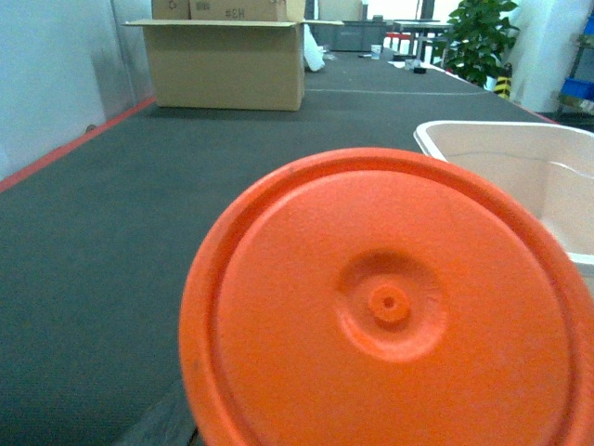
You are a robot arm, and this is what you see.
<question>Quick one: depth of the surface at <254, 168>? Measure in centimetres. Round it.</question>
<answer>77 centimetres</answer>
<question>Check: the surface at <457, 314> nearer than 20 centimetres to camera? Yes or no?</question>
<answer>Yes</answer>
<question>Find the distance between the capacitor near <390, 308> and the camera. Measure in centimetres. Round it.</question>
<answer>8 centimetres</answer>
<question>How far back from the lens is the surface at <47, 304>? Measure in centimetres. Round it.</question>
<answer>42 centimetres</answer>
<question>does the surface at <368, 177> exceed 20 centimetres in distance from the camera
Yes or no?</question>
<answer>No</answer>
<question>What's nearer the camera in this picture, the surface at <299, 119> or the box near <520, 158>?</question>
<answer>The box near <520, 158></answer>
